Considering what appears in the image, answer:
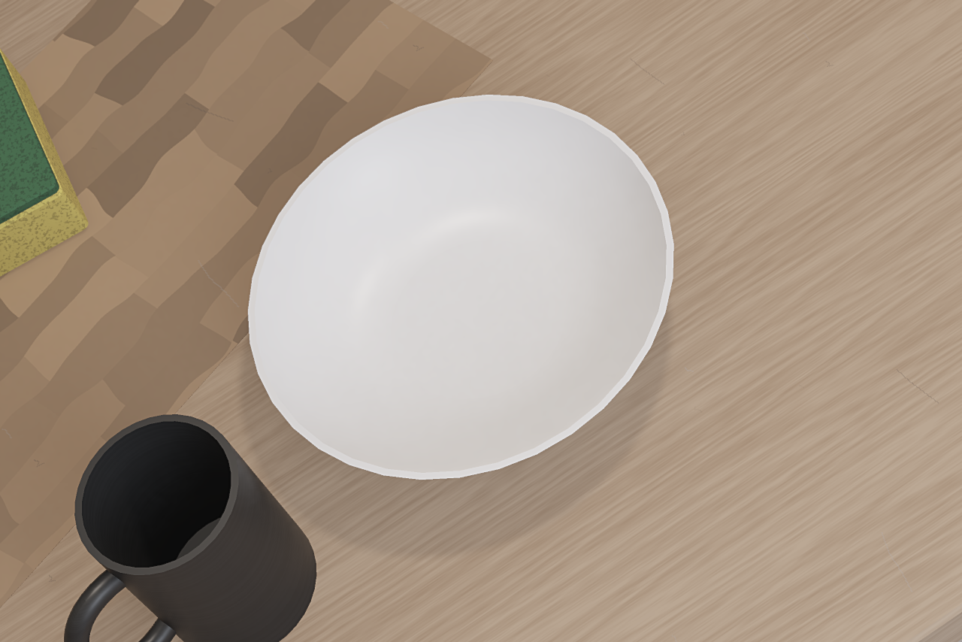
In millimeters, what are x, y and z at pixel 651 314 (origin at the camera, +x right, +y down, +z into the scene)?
(70, -3, 869)

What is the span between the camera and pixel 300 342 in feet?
3.02

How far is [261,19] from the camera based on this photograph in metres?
1.04

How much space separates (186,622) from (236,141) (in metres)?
0.26

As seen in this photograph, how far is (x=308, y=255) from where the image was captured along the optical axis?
0.94 metres

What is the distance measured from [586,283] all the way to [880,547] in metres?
0.17

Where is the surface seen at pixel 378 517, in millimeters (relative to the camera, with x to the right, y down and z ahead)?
(-43, 82, 892)

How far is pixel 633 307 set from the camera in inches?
34.97

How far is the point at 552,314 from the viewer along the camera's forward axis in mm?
913

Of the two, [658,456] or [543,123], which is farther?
[543,123]

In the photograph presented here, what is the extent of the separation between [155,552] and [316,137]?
8.76 inches

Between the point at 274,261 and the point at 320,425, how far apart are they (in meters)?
0.08

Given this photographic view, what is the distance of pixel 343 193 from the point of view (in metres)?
0.94

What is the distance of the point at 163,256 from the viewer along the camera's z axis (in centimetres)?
98.8

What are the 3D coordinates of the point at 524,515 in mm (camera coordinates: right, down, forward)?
(18, 80, 875)

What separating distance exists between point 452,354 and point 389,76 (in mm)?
160

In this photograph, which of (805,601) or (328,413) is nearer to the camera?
(805,601)

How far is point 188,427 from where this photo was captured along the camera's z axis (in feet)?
2.73

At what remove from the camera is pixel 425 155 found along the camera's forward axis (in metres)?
0.95

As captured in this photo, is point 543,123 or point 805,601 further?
point 543,123

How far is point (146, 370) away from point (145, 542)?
10.8cm
